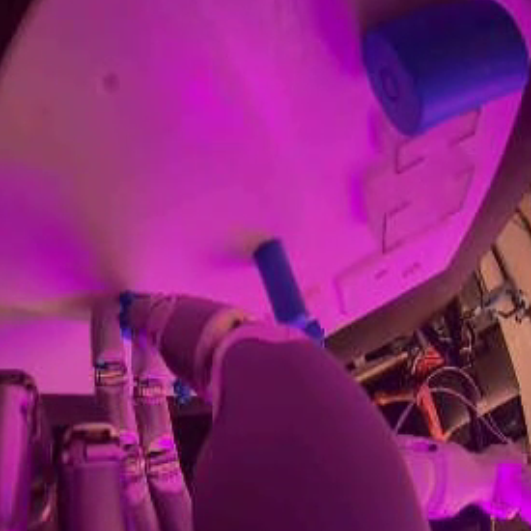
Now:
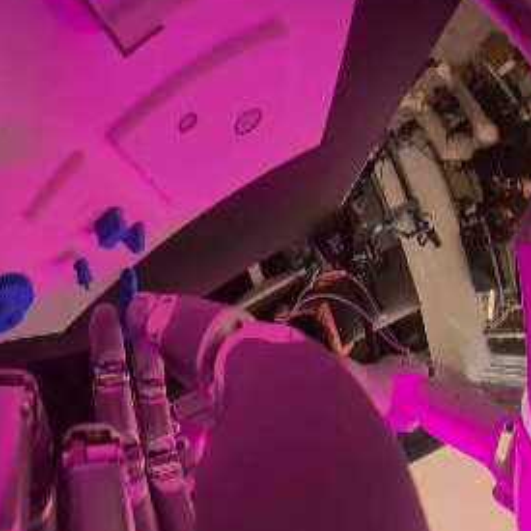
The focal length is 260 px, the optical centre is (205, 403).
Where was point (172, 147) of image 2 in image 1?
[365, 282]
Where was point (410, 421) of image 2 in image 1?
[508, 509]
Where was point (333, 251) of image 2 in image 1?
[440, 341]
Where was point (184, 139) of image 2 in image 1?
[372, 278]
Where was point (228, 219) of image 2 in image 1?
[370, 321]
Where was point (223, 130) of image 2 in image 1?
[394, 271]
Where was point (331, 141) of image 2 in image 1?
[453, 262]
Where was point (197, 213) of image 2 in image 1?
[354, 318]
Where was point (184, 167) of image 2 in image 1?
[364, 292]
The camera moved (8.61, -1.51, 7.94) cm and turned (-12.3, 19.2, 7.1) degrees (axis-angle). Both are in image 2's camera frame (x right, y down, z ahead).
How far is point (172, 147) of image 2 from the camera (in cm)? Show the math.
In image 1: (365, 282)
Lens distortion: too large to triangulate
Depth ≈ 14.3 cm
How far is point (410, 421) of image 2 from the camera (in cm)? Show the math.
In image 1: (508, 509)
Lens distortion: too large to triangulate
Depth ≈ 40.7 cm
